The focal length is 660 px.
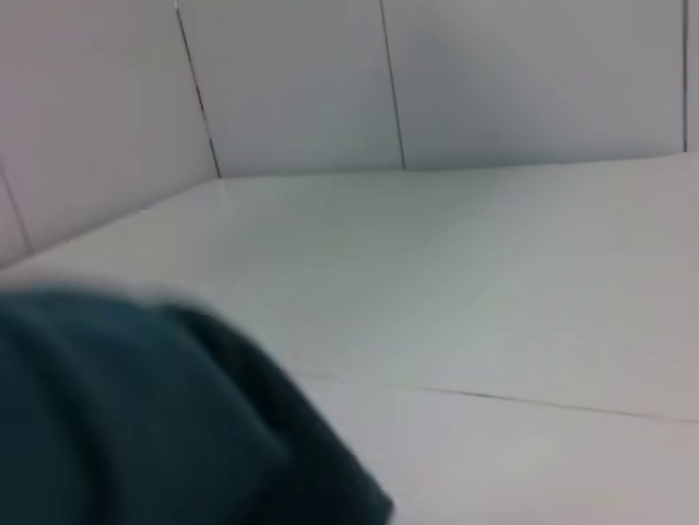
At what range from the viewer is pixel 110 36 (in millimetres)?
1046

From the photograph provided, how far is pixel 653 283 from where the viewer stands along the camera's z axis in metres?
0.516

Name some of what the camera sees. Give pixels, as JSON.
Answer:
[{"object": "shirt", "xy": [131, 405]}]

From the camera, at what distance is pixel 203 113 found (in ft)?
3.960

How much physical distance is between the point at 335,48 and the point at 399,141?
0.171m

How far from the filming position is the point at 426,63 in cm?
95.9

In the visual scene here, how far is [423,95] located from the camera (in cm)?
98.0

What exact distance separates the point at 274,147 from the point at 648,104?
1.968ft

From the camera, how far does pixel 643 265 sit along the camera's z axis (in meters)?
0.553

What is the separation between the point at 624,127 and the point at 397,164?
0.337m

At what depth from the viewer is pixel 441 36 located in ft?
3.056

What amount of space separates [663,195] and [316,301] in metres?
0.401

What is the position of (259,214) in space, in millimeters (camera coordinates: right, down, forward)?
(-137, -72, 936)

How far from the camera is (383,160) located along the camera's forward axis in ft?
3.470

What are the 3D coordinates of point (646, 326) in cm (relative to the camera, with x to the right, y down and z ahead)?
(19.8, 4.1, 45.6)

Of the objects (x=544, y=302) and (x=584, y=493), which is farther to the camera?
(x=544, y=302)

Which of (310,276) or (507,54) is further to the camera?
(507,54)

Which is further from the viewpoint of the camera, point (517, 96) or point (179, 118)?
point (179, 118)
